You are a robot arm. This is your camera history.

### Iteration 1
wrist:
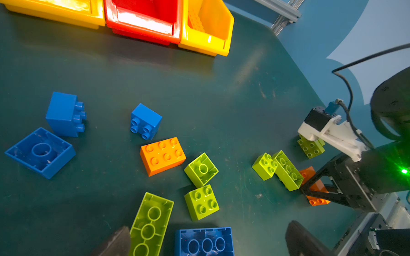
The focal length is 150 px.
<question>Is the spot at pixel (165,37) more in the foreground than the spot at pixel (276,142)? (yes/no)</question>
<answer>Yes</answer>

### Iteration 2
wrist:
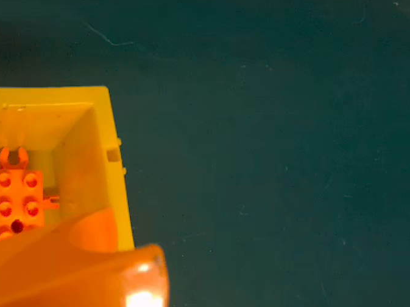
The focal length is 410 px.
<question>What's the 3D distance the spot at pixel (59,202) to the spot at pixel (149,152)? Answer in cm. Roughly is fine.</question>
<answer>Approximately 9 cm</answer>
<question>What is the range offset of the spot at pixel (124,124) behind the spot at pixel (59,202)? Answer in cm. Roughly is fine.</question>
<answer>Approximately 6 cm</answer>

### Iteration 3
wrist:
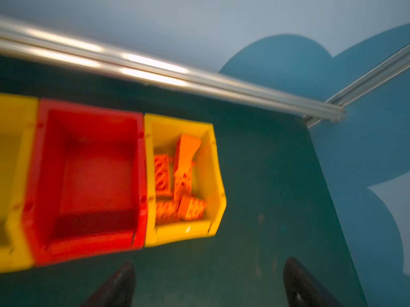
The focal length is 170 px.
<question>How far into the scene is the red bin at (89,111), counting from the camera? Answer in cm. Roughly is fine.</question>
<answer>Approximately 24 cm</answer>

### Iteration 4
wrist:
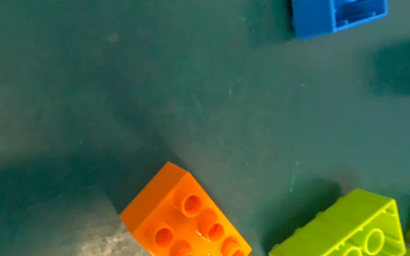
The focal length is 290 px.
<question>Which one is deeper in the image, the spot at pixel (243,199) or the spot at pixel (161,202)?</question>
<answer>The spot at pixel (243,199)</answer>
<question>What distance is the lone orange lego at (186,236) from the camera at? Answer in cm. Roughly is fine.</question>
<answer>Approximately 12 cm</answer>
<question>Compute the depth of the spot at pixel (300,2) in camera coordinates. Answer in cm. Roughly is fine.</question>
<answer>Approximately 14 cm</answer>
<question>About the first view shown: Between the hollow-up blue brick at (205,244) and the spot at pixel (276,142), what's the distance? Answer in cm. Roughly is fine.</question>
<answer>Approximately 25 cm</answer>
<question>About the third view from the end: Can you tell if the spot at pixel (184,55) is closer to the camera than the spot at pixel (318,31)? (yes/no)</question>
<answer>Yes</answer>
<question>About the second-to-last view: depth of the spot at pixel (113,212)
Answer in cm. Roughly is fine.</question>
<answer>Approximately 27 cm</answer>
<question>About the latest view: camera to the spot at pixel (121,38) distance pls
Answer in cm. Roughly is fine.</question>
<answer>Approximately 11 cm</answer>
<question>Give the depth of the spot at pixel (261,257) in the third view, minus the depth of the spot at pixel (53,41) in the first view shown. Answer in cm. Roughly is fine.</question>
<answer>12 cm</answer>
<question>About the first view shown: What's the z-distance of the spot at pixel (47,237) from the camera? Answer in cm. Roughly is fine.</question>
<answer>Approximately 12 cm</answer>
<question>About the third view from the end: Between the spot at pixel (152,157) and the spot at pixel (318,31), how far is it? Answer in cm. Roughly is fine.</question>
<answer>Approximately 22 cm</answer>
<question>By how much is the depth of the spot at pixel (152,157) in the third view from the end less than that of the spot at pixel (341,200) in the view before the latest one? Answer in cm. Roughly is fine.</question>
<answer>21 cm</answer>
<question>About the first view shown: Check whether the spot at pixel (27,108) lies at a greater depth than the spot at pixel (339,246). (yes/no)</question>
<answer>No</answer>
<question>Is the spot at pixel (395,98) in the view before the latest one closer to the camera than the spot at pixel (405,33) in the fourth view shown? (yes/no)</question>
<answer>No</answer>
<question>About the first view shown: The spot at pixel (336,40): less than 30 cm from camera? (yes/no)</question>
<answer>No</answer>
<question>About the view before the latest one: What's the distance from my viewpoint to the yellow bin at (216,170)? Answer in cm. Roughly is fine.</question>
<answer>Approximately 28 cm</answer>
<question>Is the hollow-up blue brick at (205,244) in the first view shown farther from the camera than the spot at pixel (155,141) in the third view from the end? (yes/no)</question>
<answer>No</answer>
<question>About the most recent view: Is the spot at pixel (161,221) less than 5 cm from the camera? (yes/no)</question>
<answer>No</answer>
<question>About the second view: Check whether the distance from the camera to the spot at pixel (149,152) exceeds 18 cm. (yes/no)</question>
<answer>Yes</answer>
